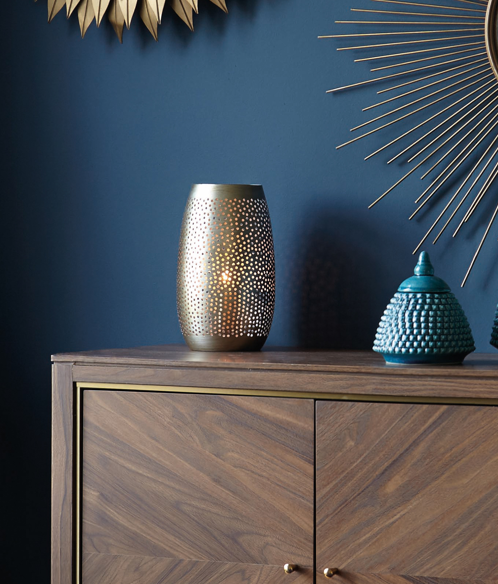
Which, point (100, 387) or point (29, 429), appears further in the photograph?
point (29, 429)

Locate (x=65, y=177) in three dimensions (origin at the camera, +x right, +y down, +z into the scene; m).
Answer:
(-0.38, -0.24, 3.42)

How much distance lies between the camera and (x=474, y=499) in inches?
104

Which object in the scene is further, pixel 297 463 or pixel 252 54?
pixel 252 54

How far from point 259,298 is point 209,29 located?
0.60 metres

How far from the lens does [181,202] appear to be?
3.33 m

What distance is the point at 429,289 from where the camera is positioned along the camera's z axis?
2801 mm

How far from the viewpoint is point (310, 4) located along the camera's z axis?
10.6 ft

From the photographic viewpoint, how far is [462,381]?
264 centimetres

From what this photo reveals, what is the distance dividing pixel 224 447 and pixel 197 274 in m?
0.38

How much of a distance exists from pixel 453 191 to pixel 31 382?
0.98m

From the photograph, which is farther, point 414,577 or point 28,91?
point 28,91

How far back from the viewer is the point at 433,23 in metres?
3.14

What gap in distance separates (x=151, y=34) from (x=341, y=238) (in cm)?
58

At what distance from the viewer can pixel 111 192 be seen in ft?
11.1

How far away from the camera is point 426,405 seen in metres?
2.67

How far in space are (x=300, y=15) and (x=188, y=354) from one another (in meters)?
0.73

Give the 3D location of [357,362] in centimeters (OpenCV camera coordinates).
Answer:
(18, 12, 282)

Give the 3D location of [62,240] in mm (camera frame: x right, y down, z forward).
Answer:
(-387, -108, 3427)

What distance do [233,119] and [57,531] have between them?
0.90 metres

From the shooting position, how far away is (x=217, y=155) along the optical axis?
3.29 meters
